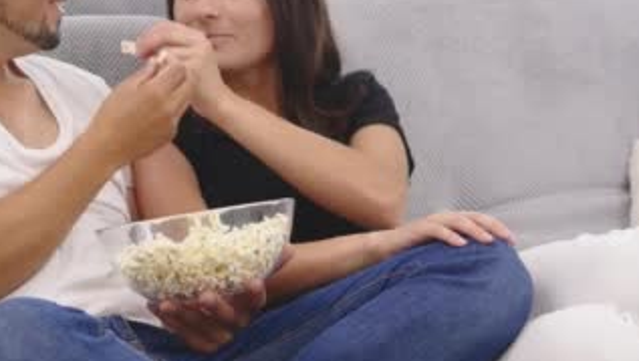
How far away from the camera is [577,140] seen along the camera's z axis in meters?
3.01

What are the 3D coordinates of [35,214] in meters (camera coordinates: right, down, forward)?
(-0.30, 0.04, 2.03)

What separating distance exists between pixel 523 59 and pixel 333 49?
0.49 metres

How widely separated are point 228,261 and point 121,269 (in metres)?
0.11

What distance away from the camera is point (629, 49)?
3.13 m

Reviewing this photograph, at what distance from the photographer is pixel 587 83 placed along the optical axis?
306 centimetres

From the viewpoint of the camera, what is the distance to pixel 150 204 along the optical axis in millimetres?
2355

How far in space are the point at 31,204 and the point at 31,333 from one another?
10.8 inches

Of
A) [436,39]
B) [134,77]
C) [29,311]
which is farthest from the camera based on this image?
[436,39]

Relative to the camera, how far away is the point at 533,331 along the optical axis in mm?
2138

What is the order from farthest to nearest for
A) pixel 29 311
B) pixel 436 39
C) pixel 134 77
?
pixel 436 39 > pixel 134 77 > pixel 29 311

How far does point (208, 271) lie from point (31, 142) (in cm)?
34

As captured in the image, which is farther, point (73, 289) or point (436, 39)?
point (436, 39)

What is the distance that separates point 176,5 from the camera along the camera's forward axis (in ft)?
8.22

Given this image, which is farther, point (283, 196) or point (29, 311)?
point (283, 196)

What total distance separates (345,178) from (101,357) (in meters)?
0.63

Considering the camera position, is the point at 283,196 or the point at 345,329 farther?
the point at 283,196

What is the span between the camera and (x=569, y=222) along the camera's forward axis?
9.57 feet

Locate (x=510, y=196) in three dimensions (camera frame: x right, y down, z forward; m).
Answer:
(0.28, 0.02, 2.90)

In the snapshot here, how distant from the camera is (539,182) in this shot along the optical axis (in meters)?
2.94

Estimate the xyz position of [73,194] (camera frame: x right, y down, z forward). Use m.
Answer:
(-0.26, 0.02, 2.06)

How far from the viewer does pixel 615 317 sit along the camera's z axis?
2.15 meters

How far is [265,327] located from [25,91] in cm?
41
